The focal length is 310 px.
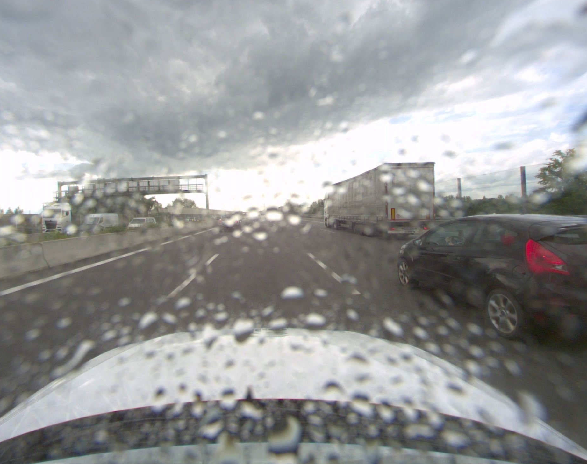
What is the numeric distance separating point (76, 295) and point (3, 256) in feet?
11.9

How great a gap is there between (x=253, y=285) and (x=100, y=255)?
8315 millimetres

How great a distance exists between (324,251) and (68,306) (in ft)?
29.3

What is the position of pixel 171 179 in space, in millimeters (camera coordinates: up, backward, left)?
(8707, -49576, 20690)

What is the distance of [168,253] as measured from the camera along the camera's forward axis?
12070mm

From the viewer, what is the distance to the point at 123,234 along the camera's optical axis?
1414cm

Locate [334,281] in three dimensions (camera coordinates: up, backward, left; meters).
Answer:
(-1.06, -7.11, -0.86)

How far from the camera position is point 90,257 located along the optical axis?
35.4 ft

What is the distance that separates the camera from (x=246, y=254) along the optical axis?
11653mm

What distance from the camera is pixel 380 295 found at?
5940mm

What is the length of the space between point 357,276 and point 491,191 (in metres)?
19.5

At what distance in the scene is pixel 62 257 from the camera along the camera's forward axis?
942 cm

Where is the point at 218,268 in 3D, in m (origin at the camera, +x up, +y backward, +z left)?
(-1.02, -8.59, 2.13)

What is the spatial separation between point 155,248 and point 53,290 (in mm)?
7939

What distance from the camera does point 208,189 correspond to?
165 feet

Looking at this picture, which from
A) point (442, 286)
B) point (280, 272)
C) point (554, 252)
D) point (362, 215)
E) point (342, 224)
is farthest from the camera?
point (342, 224)

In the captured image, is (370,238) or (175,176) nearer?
(370,238)

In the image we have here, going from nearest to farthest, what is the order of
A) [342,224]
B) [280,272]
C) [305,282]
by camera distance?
[305,282] → [280,272] → [342,224]

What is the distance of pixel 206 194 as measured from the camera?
50117 millimetres

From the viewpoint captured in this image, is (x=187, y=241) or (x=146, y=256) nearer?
(x=146, y=256)

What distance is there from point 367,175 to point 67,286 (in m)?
16.7

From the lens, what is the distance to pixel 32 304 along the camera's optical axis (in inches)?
198

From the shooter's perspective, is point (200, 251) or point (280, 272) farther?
point (200, 251)
